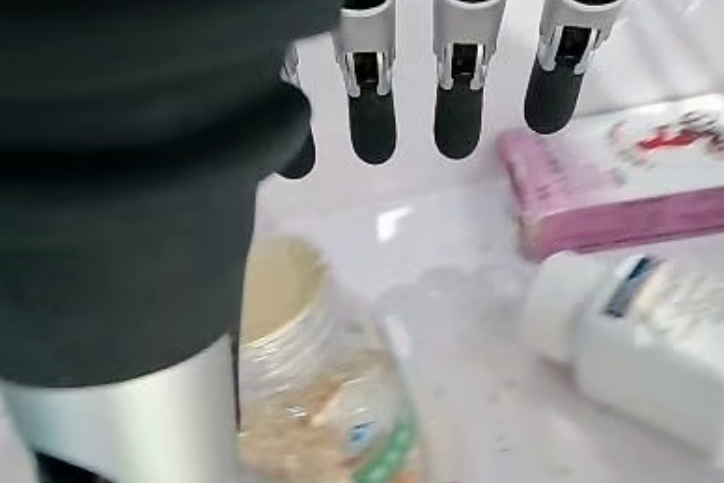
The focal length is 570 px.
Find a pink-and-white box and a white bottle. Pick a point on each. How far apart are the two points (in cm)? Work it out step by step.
Pink-and-white box: at (665, 170), depth: about 23.9 cm
White bottle: at (668, 345), depth: about 15.8 cm
Difference in the image plane: about 7.1 cm
Depth difference = 23.9 - 15.8 = 8.1 cm
Total distance = sqrt(difference in the image plane^2 + depth difference^2) = sqrt(7.1^2 + 8.1^2) = 10.8 cm
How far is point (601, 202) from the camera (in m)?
0.232
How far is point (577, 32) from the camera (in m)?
0.133
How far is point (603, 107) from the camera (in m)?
0.274
